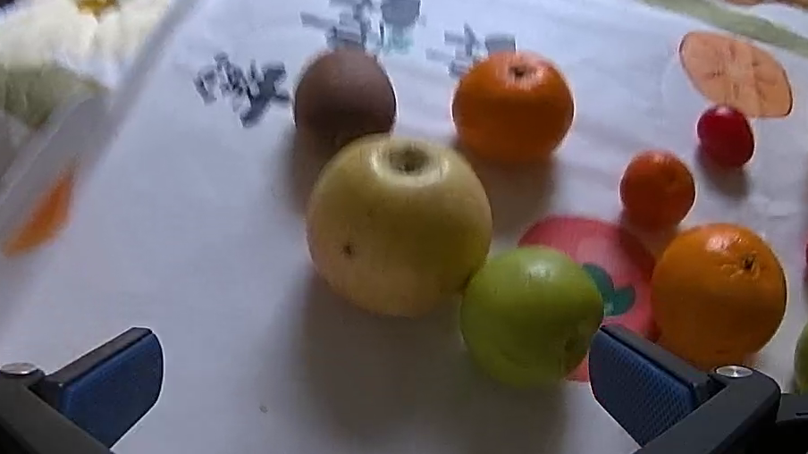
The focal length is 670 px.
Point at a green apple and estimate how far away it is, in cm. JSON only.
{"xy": [533, 310], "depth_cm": 22.7}
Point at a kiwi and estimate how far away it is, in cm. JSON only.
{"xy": [344, 96], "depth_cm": 31.0}
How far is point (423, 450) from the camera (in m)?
0.24
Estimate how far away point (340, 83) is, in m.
0.31
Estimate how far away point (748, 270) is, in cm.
23.3
